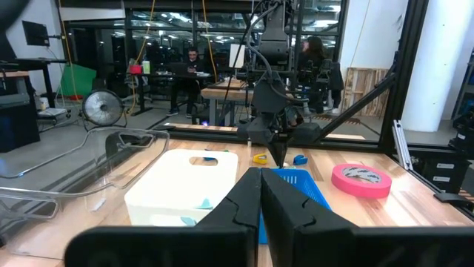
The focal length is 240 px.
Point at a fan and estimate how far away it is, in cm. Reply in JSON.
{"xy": [102, 104], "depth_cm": 346.9}
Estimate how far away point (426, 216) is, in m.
0.439
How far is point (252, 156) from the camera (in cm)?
67.8
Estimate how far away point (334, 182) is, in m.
0.533
